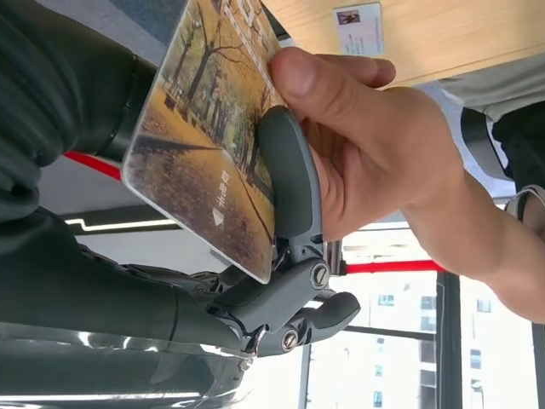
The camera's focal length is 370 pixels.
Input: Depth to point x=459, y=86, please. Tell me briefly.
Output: Around 70.2 cm.
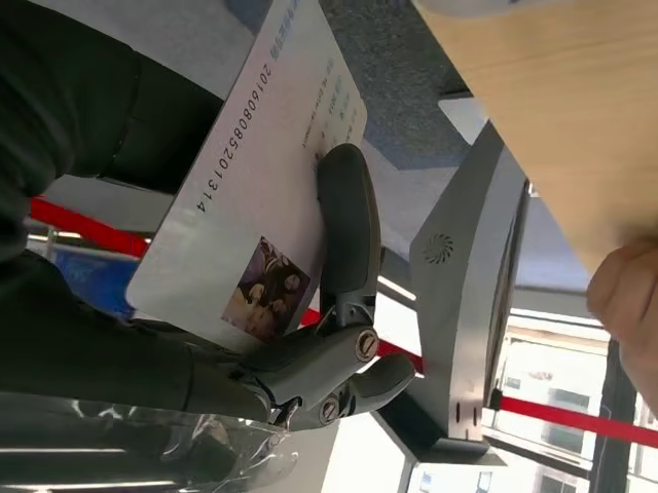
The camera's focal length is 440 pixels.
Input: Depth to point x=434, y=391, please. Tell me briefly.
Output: Around 111.4 cm.
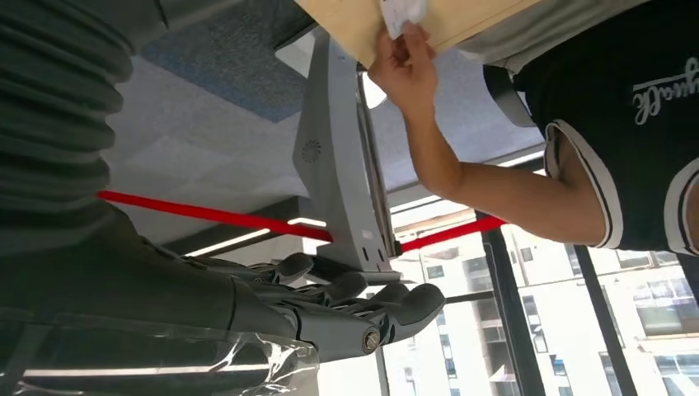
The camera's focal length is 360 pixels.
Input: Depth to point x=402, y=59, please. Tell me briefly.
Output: Around 48.2 cm.
